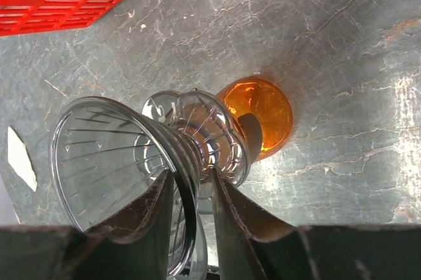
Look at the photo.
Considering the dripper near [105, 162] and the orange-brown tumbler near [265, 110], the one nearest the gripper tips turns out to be the dripper.
